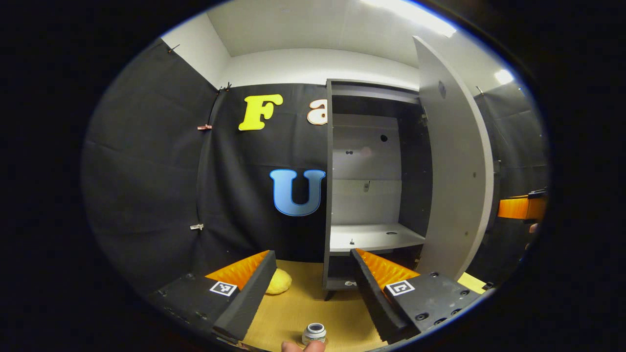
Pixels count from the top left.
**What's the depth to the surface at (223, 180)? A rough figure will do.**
82 cm

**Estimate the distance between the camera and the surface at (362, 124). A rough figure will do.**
71 cm

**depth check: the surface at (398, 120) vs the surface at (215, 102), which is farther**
The surface at (215, 102)

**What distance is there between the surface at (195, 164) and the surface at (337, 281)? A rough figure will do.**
100 cm

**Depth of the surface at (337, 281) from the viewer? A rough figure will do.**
50 cm

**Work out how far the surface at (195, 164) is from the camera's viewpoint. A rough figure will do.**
75 cm

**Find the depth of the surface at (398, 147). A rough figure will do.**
69 cm

